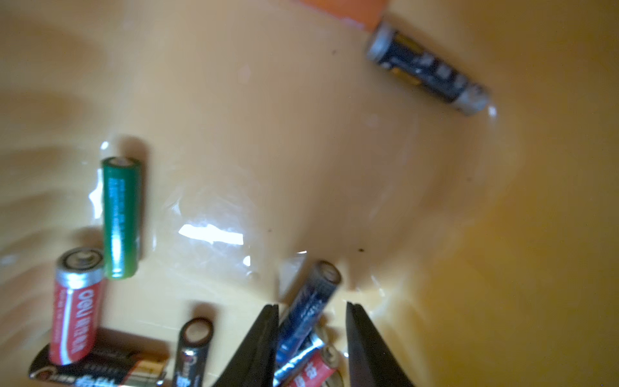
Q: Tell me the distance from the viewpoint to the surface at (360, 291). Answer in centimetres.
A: 10.1 centimetres.
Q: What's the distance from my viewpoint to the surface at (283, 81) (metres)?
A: 0.068 metres.
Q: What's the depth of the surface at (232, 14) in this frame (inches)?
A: 2.4 inches.
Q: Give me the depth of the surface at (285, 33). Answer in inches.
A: 2.5 inches.
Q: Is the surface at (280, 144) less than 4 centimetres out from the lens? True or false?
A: False.
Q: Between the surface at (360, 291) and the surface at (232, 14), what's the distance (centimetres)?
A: 10.9 centimetres.
